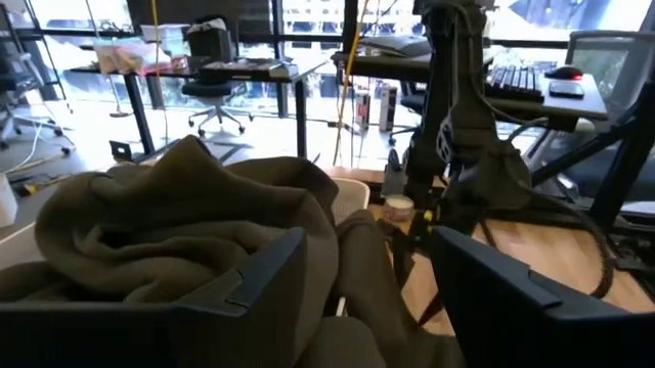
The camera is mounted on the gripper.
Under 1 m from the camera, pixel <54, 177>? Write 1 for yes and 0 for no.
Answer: 0
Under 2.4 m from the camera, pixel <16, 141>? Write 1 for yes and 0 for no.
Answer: 0
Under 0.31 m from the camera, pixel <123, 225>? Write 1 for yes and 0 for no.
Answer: 1
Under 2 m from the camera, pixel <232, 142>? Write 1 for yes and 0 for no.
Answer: 0
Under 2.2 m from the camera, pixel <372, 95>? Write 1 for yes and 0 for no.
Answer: 0
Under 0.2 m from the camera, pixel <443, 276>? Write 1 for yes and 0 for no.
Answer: 1
